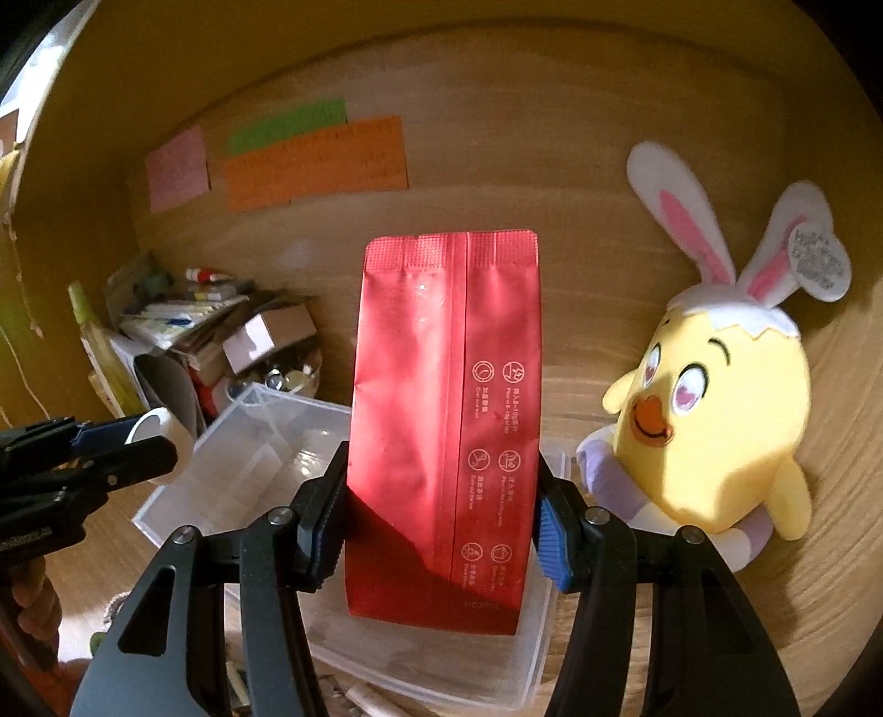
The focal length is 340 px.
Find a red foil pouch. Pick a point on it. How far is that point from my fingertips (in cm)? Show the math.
Where the fingertips would meet: at (438, 459), depth ≈ 12.9 cm
Red foil pouch: at (446, 401), depth ≈ 9.0 cm
Ahead = object depth - fingertip depth = 9.0 - 12.9 = -3.9 cm
Right of the fingertips ≈ 0.2 cm
Down from the fingertips ≈ -2.7 cm
Total distance = sqrt(ahead^2 + right^2 + down^2) = sqrt((-3.9)^2 + 0.2^2 + (-2.7)^2) = 4.7 cm
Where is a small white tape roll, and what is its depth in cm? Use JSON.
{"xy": [158, 422], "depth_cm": 13.3}
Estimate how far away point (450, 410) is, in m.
0.09
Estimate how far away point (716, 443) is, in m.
0.13
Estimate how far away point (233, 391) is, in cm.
30.0
